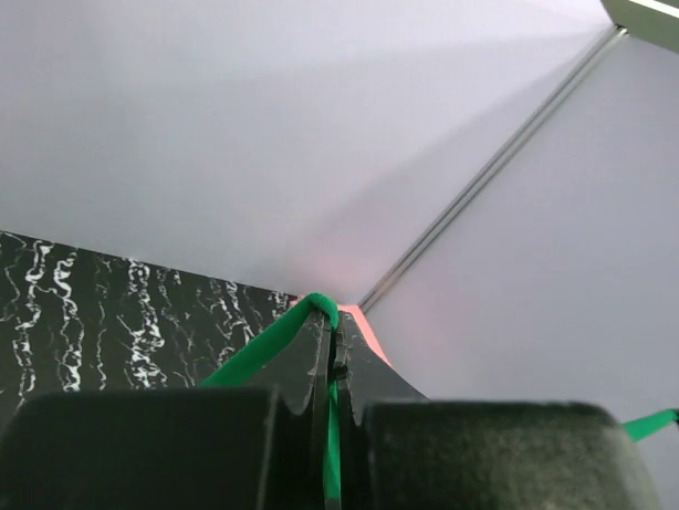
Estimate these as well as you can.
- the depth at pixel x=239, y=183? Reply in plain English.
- Pixel x=239, y=183 appears at a camera distance of 33 inches.
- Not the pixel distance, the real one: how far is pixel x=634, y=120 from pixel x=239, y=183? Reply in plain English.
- The direct distance between pixel x=634, y=120 and pixel x=239, y=183 works out to 31 inches.
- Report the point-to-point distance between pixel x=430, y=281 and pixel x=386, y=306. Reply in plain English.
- The distance of pixel x=430, y=281 from pixel x=386, y=306 is about 6 inches.
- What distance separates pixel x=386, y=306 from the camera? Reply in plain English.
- Looking through the camera, pixel x=386, y=306 is about 48 inches away.
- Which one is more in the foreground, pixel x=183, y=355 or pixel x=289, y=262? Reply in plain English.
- Between pixel x=183, y=355 and pixel x=289, y=262, the one that comes first in depth is pixel x=183, y=355.
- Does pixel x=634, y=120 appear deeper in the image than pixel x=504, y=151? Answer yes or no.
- No
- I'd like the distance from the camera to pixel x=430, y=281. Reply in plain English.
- The z-distance from the camera to pixel x=430, y=281 is 45 inches.
